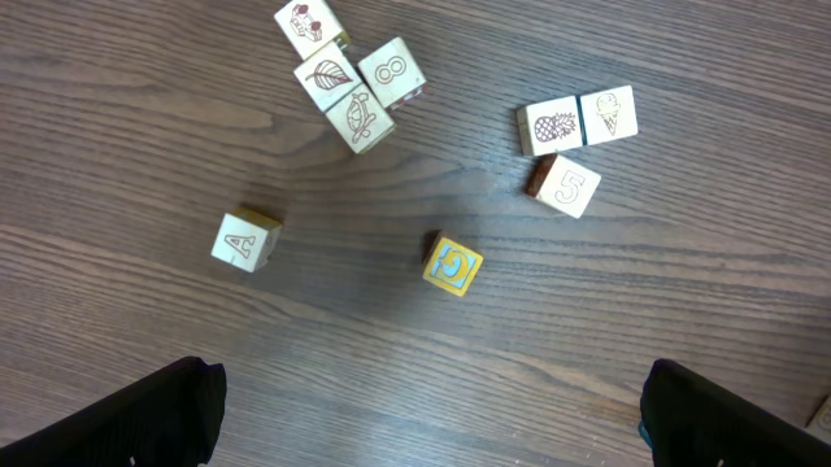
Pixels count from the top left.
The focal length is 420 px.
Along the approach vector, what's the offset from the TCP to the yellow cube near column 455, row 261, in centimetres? about 16.0 cm
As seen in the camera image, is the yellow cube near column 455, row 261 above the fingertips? yes
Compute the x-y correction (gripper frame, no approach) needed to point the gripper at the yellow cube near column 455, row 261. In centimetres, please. right: 2.4 cm, down: 5.9 cm
